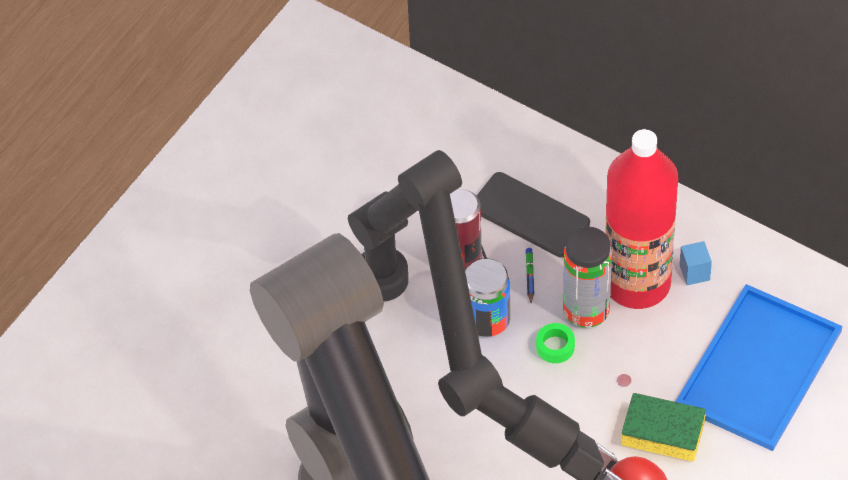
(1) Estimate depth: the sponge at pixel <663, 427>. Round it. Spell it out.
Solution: Three hundred eighty-one centimetres.
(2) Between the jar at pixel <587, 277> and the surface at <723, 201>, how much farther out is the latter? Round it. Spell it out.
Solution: Seventy-three centimetres.
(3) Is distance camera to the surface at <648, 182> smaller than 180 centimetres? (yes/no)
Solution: No.
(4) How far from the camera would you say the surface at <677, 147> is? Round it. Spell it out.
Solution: Four hundred fifty-two centimetres.
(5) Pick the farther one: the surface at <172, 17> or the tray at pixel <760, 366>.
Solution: The surface at <172, 17>.
